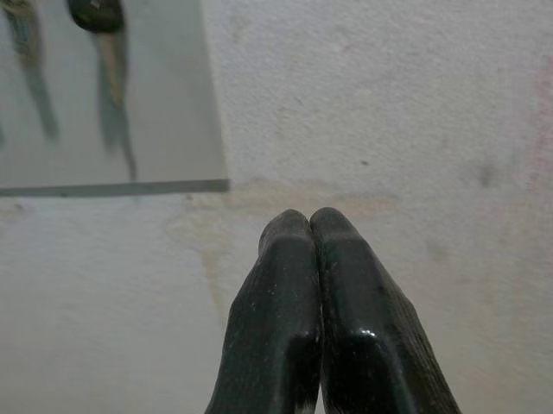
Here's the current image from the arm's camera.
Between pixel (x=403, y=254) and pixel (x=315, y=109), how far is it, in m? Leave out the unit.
0.124
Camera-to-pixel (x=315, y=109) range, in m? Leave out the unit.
0.230
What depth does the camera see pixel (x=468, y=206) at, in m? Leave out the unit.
0.236
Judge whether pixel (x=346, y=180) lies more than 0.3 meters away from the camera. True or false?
false
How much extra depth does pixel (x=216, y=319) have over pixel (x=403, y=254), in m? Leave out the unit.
0.060
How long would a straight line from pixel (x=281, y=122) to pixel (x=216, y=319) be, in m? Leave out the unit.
0.190
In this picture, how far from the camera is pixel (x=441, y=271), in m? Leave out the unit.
0.258
